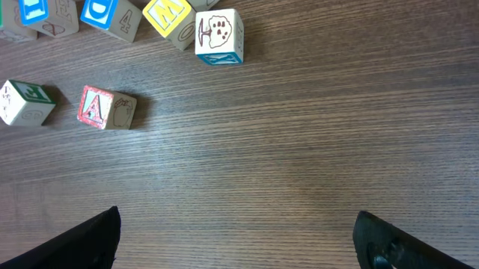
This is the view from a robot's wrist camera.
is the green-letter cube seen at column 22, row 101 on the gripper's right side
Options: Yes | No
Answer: No
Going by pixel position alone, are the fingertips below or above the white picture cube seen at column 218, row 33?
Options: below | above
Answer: below
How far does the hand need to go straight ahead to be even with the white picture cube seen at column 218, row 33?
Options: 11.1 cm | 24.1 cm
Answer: 11.1 cm
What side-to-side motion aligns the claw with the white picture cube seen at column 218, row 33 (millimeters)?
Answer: 14 mm to the left
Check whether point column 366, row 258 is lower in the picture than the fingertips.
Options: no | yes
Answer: yes
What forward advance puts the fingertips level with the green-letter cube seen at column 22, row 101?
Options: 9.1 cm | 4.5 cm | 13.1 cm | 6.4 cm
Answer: 13.1 cm
